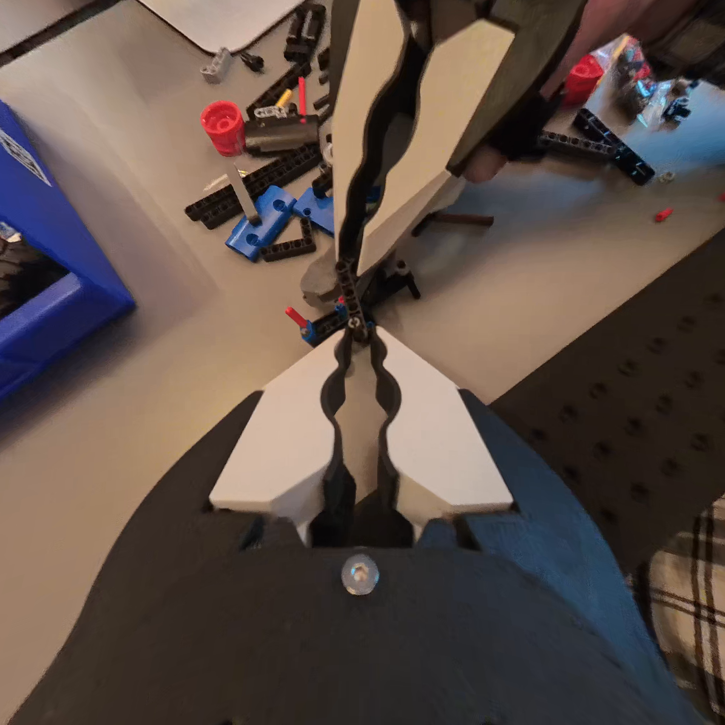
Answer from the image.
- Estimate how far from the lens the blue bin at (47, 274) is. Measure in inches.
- 7.2 in
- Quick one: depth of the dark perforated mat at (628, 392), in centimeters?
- 16.3 cm
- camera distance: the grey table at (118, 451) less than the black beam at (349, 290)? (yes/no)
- no
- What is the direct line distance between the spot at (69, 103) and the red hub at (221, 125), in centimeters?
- 16.1 cm
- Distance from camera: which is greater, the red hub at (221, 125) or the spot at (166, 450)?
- the red hub at (221, 125)
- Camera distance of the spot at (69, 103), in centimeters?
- 26.7 cm
